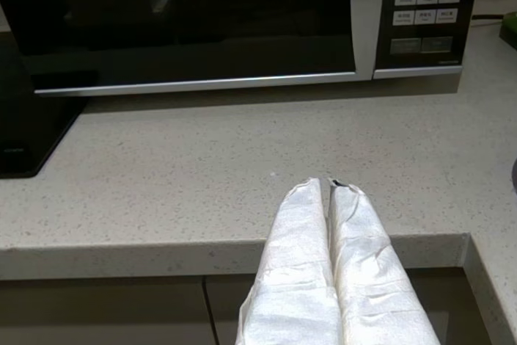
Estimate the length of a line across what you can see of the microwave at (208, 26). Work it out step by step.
Actual span ~ 47.8 cm
Edges: (9, 26), (468, 26)
Apparent span = 468 - 9 = 459 px
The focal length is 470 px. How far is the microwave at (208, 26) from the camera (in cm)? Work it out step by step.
Depth = focal length * actual span / apparent span = 470 * 47.8 / 459 = 48.9 cm
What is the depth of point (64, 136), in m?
0.523
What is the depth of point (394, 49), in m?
0.506
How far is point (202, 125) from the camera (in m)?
0.530
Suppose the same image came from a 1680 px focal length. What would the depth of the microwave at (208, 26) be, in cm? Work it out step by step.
Depth = focal length * actual span / apparent span = 1680 * 47.8 / 459 = 175.0 cm
